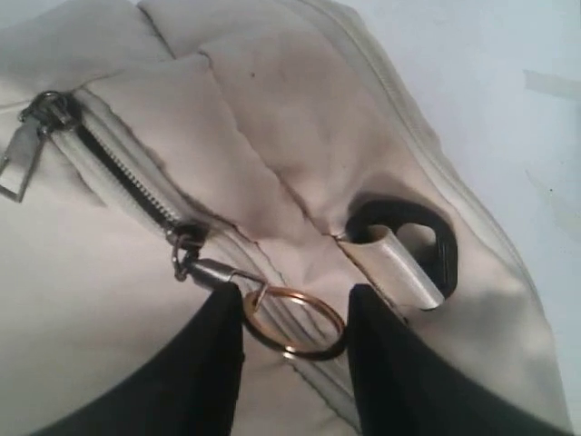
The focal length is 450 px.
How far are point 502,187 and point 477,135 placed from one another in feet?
0.16

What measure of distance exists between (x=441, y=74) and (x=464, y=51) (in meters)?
0.04

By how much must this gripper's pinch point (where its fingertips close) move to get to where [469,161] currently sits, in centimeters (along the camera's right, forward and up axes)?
(14.5, 24.7, 6.2)

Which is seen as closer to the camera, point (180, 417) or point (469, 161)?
point (180, 417)

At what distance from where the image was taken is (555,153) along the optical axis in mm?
380

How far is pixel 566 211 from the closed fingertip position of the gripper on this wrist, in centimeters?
32.5

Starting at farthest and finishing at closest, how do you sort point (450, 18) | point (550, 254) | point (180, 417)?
point (450, 18)
point (550, 254)
point (180, 417)

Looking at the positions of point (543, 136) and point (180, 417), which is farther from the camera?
point (543, 136)

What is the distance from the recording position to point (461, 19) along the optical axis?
1.392ft

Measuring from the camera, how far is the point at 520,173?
1.208ft

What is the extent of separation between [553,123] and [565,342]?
18.4cm

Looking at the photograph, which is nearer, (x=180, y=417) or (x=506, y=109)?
(x=180, y=417)

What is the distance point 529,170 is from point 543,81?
9.6 centimetres

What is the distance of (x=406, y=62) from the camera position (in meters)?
0.40

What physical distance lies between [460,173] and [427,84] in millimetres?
86

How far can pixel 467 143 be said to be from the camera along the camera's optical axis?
14.68 inches

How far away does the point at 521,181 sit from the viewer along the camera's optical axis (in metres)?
0.37

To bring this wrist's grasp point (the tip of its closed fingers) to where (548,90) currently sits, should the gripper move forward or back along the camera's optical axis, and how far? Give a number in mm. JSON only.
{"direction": "forward", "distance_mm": 285}

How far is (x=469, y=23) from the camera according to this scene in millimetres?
424

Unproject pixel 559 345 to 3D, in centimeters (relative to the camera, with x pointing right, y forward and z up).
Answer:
(19.0, 31.8, -10.4)

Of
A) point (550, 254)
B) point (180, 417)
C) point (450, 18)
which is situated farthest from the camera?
point (450, 18)

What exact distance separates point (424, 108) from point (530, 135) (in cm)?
9.3

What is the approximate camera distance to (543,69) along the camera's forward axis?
413 mm

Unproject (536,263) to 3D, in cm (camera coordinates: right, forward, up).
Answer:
(18.5, 34.0, -4.9)

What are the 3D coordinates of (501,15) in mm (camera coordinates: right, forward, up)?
(202, 432, 174)

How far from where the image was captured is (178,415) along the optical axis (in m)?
0.06
